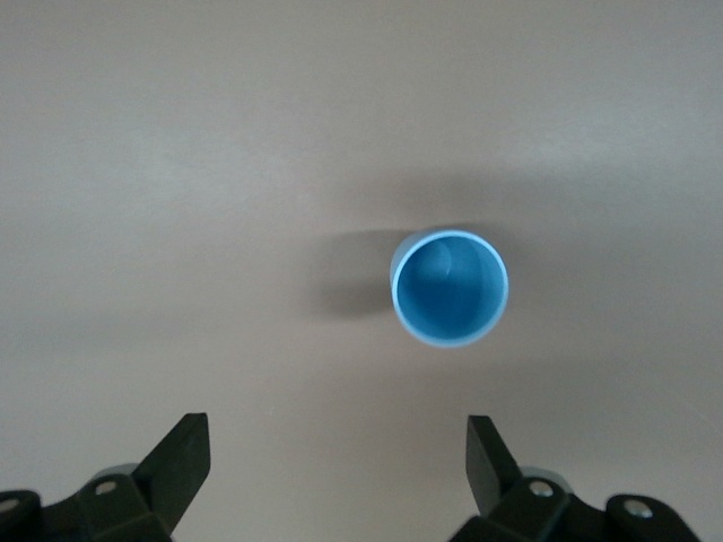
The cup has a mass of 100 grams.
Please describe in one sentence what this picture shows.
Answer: A blue cup stands on a plain, light grey surface, with the two black fingers of a gripper visible at the bottom of the view.
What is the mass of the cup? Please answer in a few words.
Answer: 100 grams
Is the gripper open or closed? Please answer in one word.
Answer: Open
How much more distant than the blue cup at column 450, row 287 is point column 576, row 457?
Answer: Around 2.3 inches.
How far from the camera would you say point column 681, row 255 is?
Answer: Around 15.7 inches.
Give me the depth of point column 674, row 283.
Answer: Around 15.9 inches.
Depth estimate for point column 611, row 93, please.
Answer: Around 14.4 inches.
